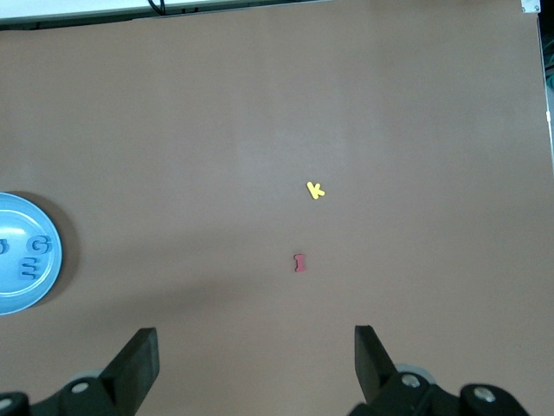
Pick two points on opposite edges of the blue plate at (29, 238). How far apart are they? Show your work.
Physical span ≈ 16.7 cm
Edges: (31, 203), (31, 305)
Apparent span = 305 - 203 = 102 px
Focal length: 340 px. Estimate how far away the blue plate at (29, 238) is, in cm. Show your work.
Depth = focal length × physical span / apparent span = 340 × 16.7 / 102 = 55.7 cm
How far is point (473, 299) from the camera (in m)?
0.657
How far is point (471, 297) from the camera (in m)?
0.657
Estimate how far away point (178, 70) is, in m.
0.576
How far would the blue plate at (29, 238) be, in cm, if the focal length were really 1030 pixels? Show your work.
Depth = focal length × physical span / apparent span = 1030 × 16.7 / 102 = 168.6 cm
